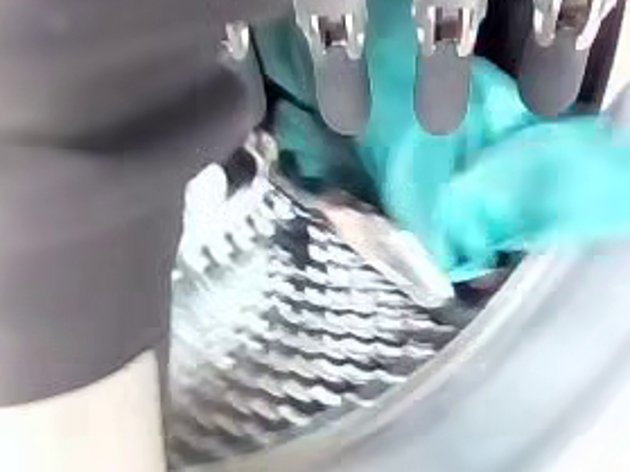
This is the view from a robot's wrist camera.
I need the actual distance from point <242, 93> to point <132, 418>, not the on-screen one. (in centimetres)
Answer:
3.2 centimetres
In the actual world, point <583, 28> is how far from point <172, 105>? (in centimetres)
Answer:
12.7 centimetres
Give an estimate of the distance between point <107, 199> and point <161, 156>. (in centimetres)
Answer:
0.5 centimetres
How far back from the lens is point <172, 105>? (in centimetres)
Answer:
5.6 centimetres
What's the depth to point <161, 156>? (in centimetres)
Answer:
5.6 centimetres
Depth reading at point <132, 418>? (in centimetres)
Answer:
6.8 centimetres
For this image, determine the depth of point <583, 28>. (in centimetres)
Answer:
15.5 centimetres
